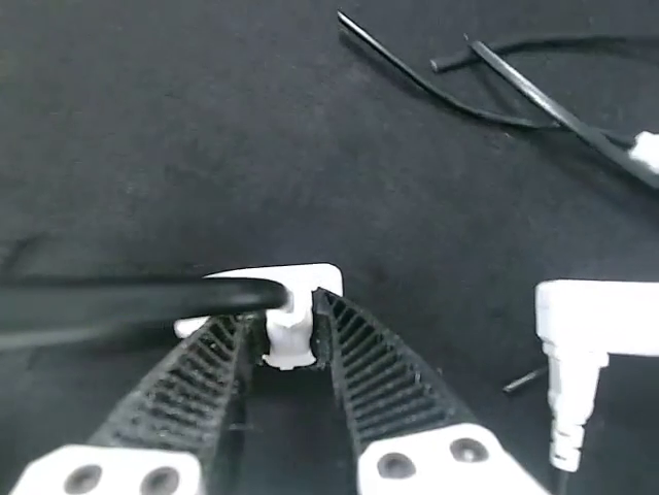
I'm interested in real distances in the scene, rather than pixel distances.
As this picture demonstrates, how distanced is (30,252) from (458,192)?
16.5 cm

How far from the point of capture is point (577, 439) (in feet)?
0.470

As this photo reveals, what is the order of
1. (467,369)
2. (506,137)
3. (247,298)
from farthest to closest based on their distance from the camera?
(506,137), (467,369), (247,298)

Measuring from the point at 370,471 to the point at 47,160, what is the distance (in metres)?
0.178

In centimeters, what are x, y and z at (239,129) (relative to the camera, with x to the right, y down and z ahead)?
(-3.4, -4.6, 19.1)

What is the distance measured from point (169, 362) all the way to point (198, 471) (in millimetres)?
32

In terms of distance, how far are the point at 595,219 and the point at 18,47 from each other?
0.820ft

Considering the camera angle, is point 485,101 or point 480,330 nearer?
point 480,330

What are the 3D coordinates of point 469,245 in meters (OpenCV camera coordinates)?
(0.055, 0.002, 0.176)

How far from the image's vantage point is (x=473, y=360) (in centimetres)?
16.4

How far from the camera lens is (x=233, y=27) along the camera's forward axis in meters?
0.205

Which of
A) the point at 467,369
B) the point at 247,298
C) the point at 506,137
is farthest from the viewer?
the point at 506,137

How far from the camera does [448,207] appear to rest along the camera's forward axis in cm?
18.0

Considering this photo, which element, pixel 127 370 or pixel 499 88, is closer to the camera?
pixel 127 370

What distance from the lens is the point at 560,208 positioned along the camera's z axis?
0.180 m

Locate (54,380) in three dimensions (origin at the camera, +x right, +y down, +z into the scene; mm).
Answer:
(-95, 49, 165)

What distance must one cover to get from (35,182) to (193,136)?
2.52 inches

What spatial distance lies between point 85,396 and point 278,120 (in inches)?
4.92

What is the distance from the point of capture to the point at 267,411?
0.161 meters

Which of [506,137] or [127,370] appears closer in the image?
[127,370]

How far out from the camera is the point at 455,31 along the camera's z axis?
20.2 cm

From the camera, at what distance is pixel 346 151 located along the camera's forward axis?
18.8 centimetres

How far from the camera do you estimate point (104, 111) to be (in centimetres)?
19.4
